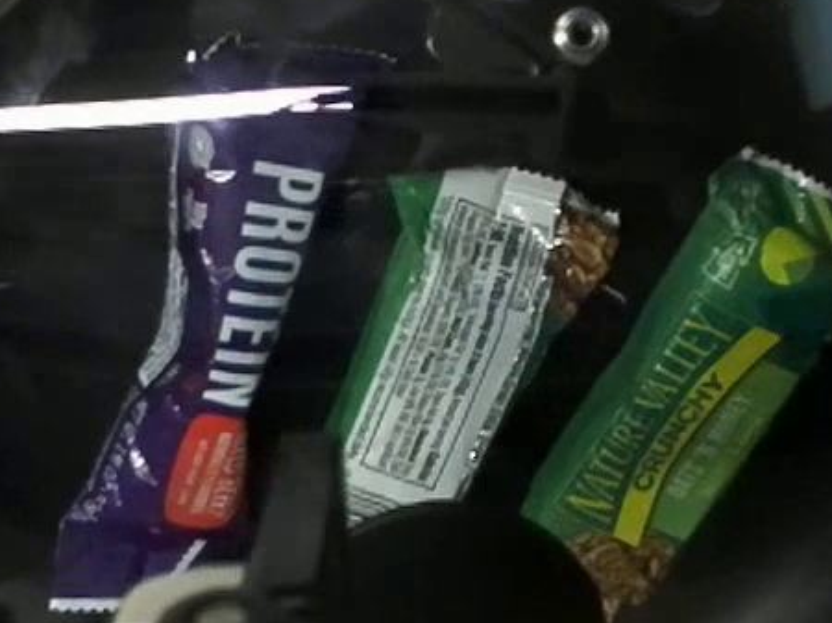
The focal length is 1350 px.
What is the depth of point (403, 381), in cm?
31.9
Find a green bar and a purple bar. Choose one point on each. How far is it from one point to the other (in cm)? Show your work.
Green bar: at (712, 365), depth: about 32.0 cm
Purple bar: at (208, 344), depth: about 30.7 cm
Offset across the image: about 11.7 cm
Depth offset = 32.0 - 30.7 = 1.3 cm
Total distance = sqrt(offset across the image^2 + depth offset^2) = sqrt(11.7^2 + 1.3^2) = 11.8 cm
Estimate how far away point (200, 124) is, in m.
0.29
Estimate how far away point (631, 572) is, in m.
0.35
